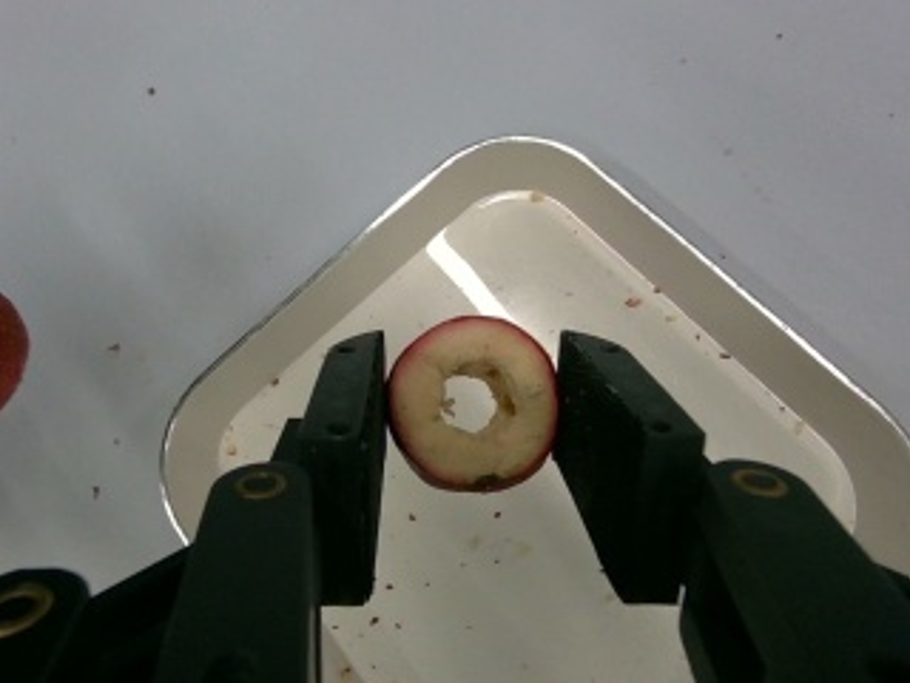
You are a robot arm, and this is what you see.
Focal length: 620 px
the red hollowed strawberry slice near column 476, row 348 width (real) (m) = 0.022
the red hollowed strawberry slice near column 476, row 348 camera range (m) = 0.083
